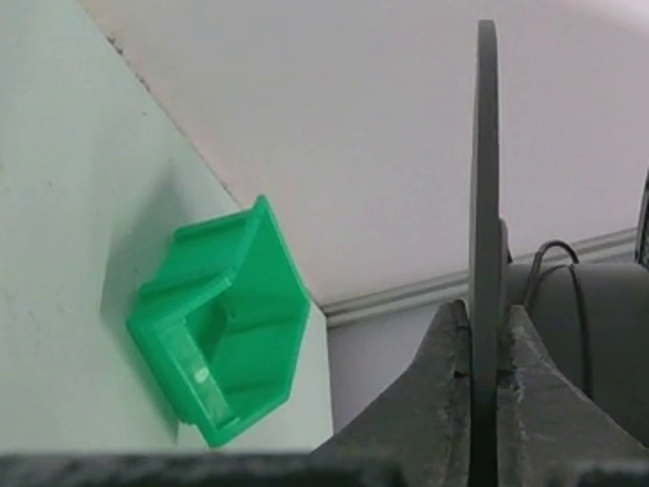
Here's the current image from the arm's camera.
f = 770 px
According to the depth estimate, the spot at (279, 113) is 0.80 m from the camera.
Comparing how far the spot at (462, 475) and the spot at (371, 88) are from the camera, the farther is the spot at (371, 88).
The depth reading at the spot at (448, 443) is 0.08 m.
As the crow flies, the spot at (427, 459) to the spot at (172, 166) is 0.68 m.
